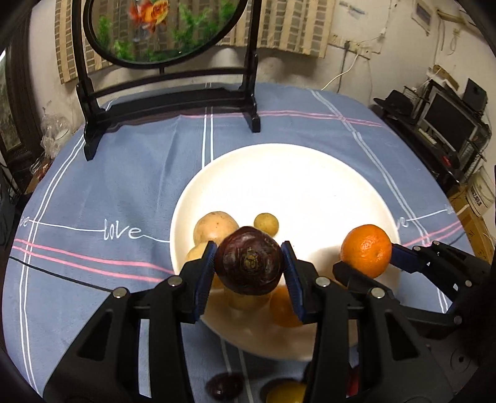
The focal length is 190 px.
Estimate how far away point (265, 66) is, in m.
0.826
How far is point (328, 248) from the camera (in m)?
0.194
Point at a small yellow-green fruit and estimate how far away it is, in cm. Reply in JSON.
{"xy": [266, 223], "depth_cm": 18.3}
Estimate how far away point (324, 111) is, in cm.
40.3
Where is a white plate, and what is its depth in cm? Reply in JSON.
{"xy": [310, 185], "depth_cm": 24.8}
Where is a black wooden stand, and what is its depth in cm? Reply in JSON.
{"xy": [167, 102], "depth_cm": 31.9}
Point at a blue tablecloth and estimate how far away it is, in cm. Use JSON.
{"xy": [108, 185], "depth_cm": 22.4}
